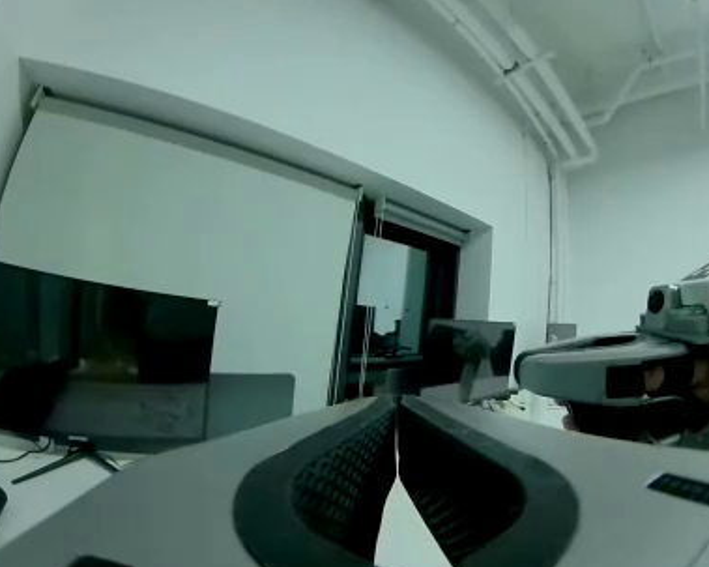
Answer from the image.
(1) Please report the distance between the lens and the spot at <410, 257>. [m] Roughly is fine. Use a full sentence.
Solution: From the viewpoint of this photo, the spot at <410, 257> is 1.8 m away.
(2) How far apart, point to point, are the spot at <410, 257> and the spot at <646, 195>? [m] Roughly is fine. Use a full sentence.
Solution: Between the spot at <410, 257> and the spot at <646, 195>, the distance is 2.5 m.
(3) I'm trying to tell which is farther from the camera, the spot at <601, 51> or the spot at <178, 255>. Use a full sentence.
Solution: Of the spot at <601, 51> and the spot at <178, 255>, the one sitting further away is the spot at <601, 51>.
